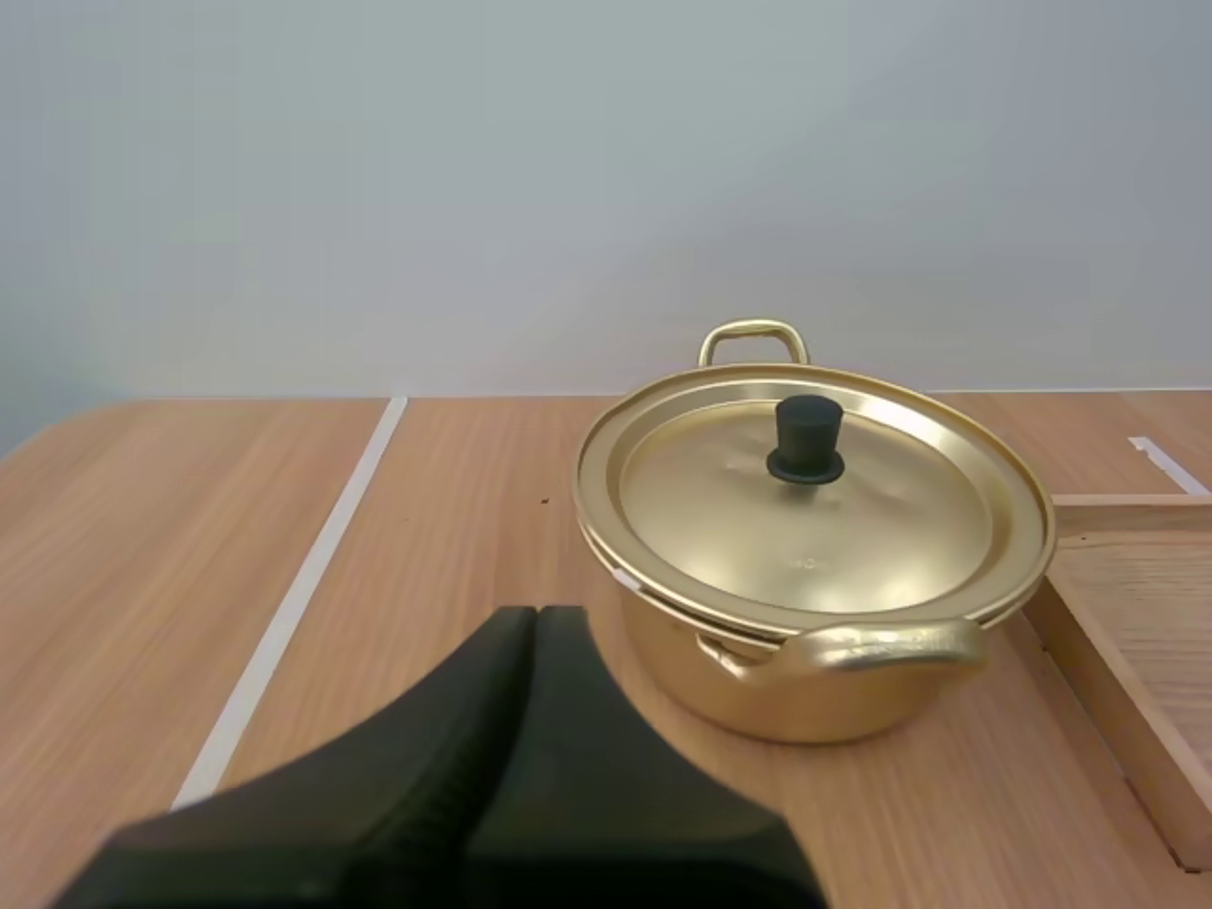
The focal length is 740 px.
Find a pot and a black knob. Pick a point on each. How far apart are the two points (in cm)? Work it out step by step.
Pot: pixel (819, 538), depth ≈ 24.0 cm
Black knob: pixel (805, 459), depth ≈ 25.9 cm
Gap in the image plane ≈ 2.6 cm
Depth gap = 25.9 - 24.0 = 1.9 cm
Total distance = √(gap in the image plane² + depth gap²) = √(2.6² + 1.9²) = 3.2 cm
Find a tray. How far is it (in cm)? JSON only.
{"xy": [1122, 610], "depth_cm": 29.8}
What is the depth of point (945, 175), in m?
0.402
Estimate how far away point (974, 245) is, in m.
0.424
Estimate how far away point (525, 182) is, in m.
0.408
